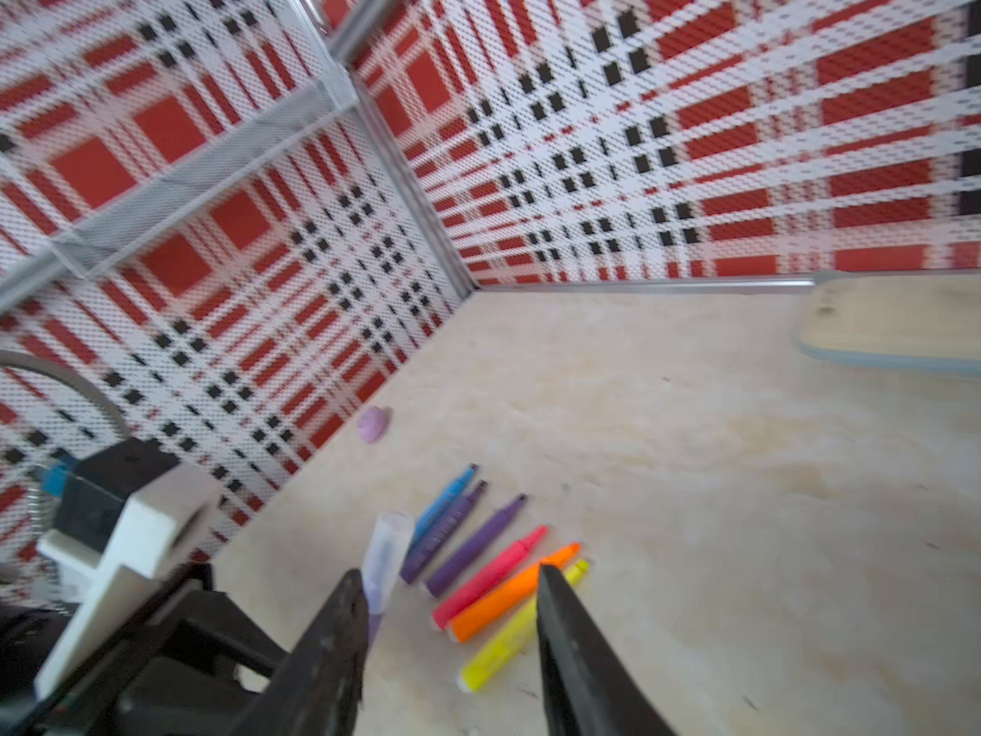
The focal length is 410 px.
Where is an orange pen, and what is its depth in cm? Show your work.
Position in the image: (519, 586)
Endpoints: (450, 636), (579, 542)
Apparent span = √((579 - 450)² + (636 - 542)²) = 160 px
Real span ≈ 12.6 cm
Distance from the camera = focal length · real span / apparent span = 410 · 12.6 / 160 = 32.3 cm
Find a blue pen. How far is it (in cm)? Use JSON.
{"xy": [461, 481], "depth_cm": 45.3}
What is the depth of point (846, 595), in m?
0.23
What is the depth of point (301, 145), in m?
0.70
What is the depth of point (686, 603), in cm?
27.2
